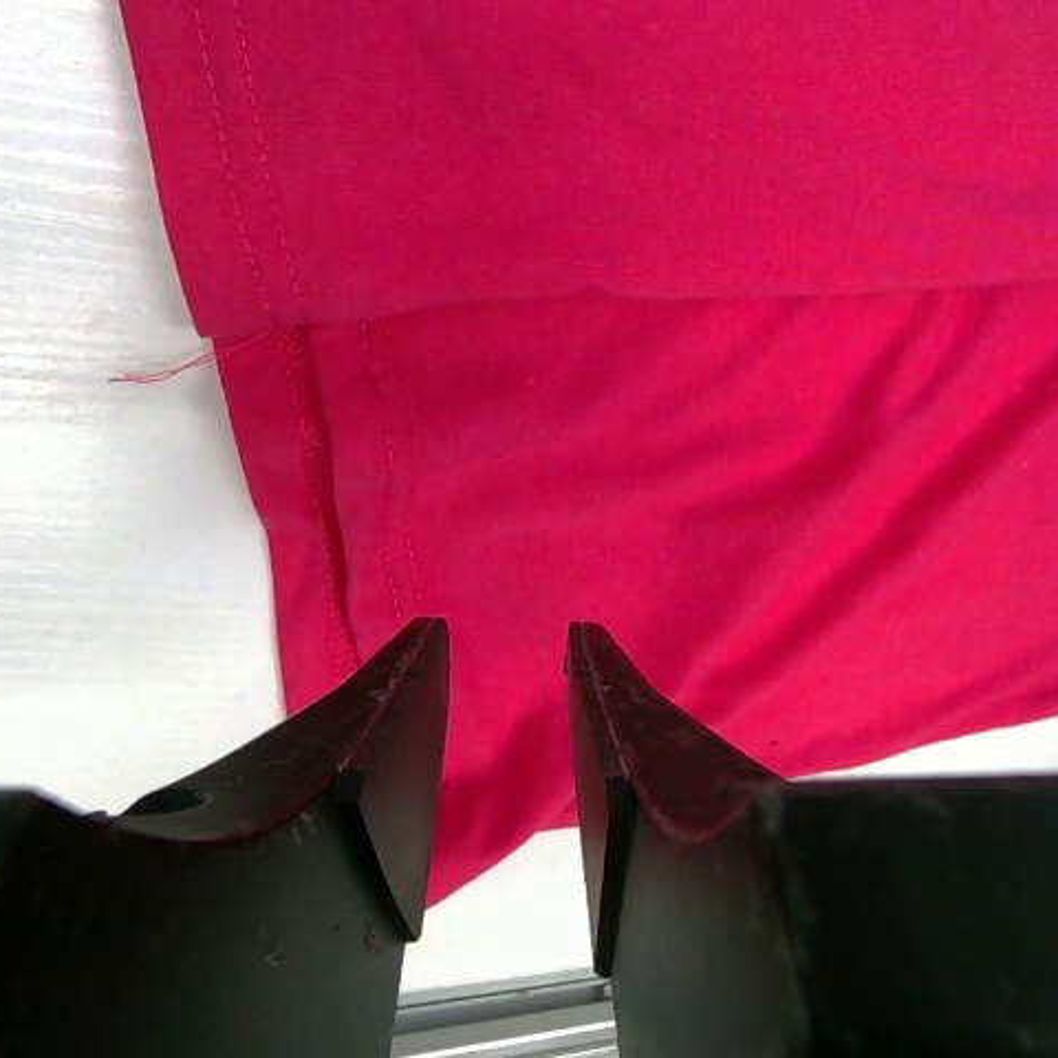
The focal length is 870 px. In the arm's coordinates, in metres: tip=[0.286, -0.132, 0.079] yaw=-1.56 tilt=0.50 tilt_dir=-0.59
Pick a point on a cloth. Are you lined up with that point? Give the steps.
Cloth: at (785, 342)
Spot straight below the gripper: (431, 487)
Error right in the image ≈ 0.092 m
Error up in the image ≈ 0.027 m
Image right, in the arm's axes = (cos(yaw), sin(yaw)) = (cos(-1.56), sin(-1.56)) = (0.011, -1.000)
Image up, in the arm's axes = (-sin(yaw), cos(yaw)) = (1.000, 0.011)
Move = error right × image right + error up × image up = 0.092 × (0.011, -1.000) + 0.027 × (1.000, 0.011) = (0.028, -0.092) m
Target = tip + move = (0.286, -0.132) + (0.028, -0.092) = (0.314, -0.224) m
Length of the move = √(0.028² + (-0.092)²) = 0.096 m
Lined up (within 0.02 m)? 0.096 ≥ 0.02, so no
